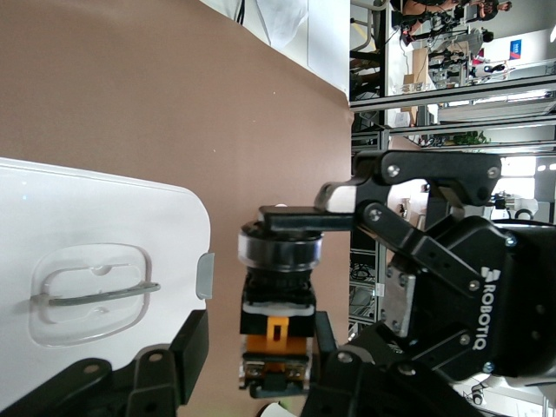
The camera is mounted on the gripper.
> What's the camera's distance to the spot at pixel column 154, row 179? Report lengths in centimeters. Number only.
57
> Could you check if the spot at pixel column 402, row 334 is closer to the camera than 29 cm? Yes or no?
yes
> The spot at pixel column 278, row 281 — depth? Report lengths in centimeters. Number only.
13
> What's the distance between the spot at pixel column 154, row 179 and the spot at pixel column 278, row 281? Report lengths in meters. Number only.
0.50
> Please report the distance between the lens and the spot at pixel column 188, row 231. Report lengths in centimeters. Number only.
44
